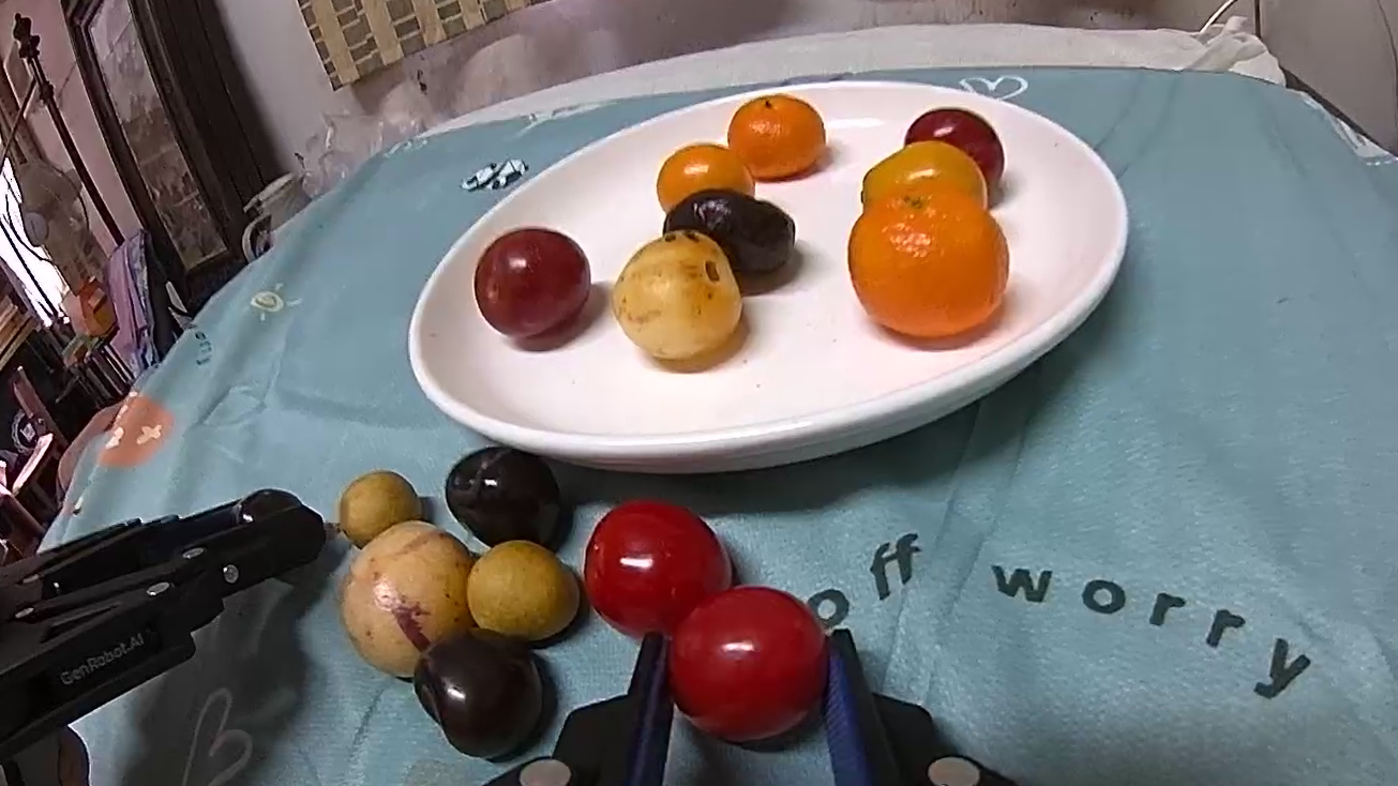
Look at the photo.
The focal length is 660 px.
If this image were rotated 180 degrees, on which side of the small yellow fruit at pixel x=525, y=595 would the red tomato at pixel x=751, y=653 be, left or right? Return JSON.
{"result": "left"}
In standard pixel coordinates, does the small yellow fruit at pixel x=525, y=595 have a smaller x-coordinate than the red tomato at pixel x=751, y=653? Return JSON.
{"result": "yes"}
